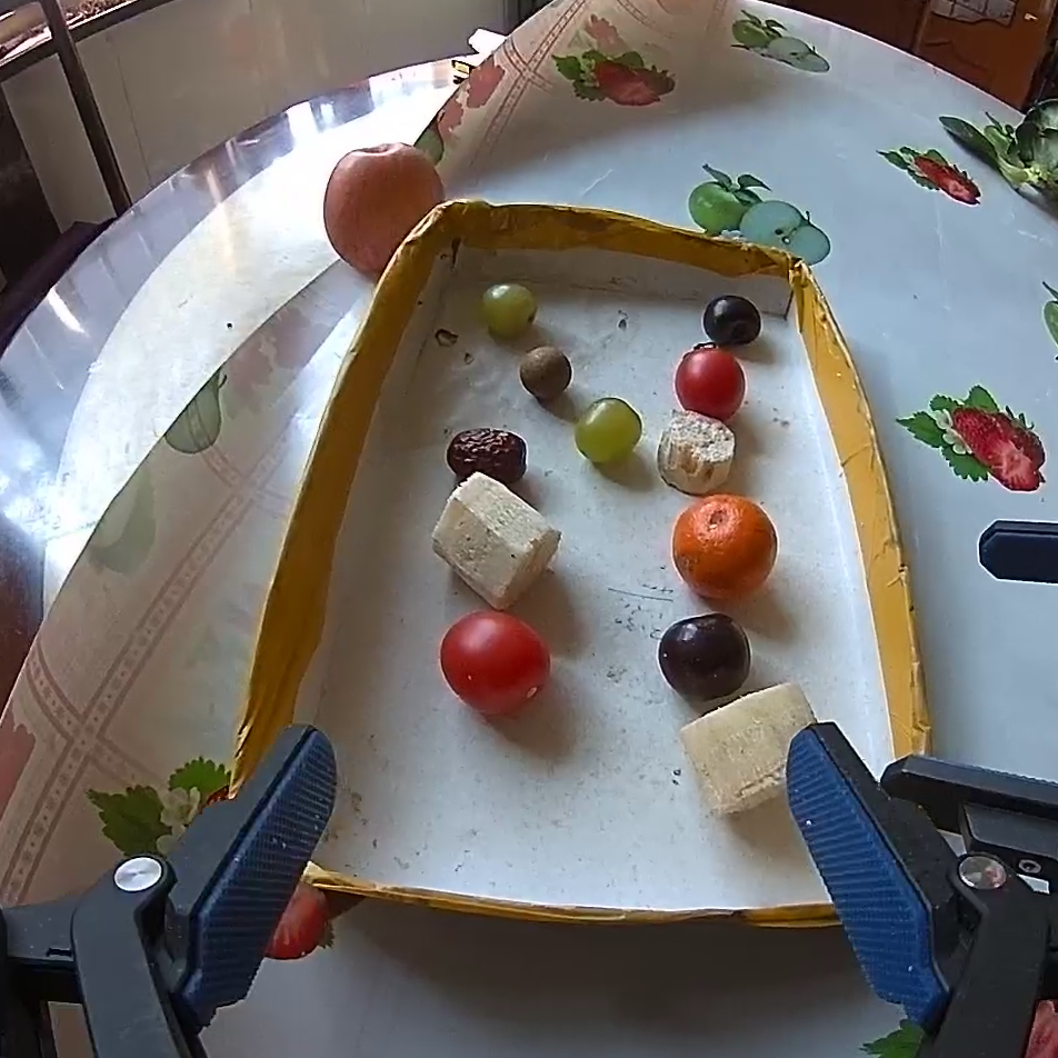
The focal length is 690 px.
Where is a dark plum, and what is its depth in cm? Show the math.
Location: (706, 656)
Endpoints: (663, 674), (749, 644)
Size in pixels = √((749 − 663)² + (674 − 644)²) = 91 px
Physical size ≈ 2.9 cm
Distance = focal length × physical size ÷ size in pixels = 690 × 2.9 ÷ 91 = 22.0 cm
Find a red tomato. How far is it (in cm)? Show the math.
Location: (495, 661)
Endpoints: (454, 622), (531, 699)
Size in pixels = √((531 − 454)² + (699 − 622)²) = 109 px
Physical size ≈ 3.2 cm
Distance = focal length × physical size ÷ size in pixels = 690 × 3.2 ÷ 109 = 20.3 cm
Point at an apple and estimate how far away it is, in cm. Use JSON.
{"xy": [383, 203], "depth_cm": 31.5}
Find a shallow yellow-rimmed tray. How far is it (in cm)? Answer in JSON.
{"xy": [884, 531], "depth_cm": 21.7}
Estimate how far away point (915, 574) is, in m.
0.252
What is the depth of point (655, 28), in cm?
44.4
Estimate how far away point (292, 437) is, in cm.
28.1
